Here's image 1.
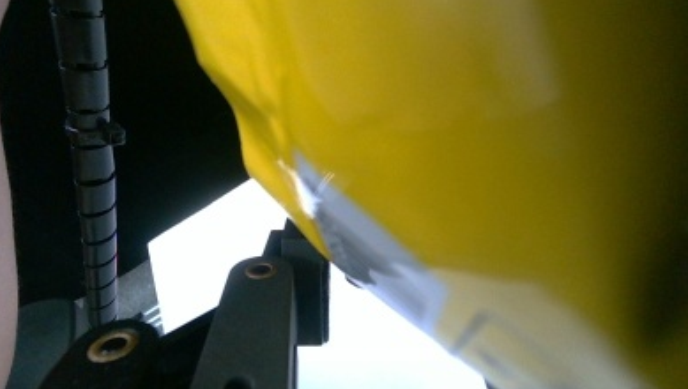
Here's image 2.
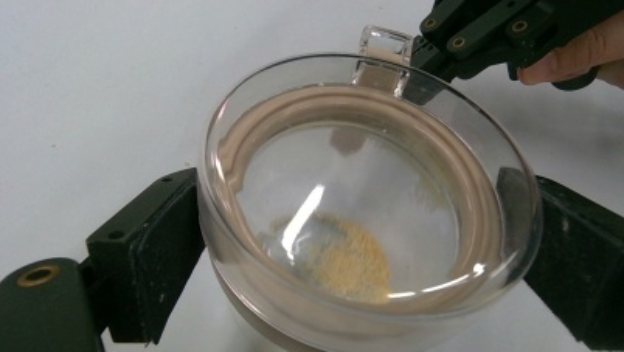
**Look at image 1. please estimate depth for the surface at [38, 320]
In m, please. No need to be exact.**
About 0.24 meters

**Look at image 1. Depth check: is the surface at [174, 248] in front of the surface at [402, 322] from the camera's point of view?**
No

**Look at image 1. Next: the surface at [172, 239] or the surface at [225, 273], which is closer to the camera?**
The surface at [225, 273]

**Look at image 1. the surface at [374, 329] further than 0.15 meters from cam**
Yes

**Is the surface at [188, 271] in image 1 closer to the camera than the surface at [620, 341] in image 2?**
No

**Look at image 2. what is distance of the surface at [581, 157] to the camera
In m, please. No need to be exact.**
About 0.24 meters

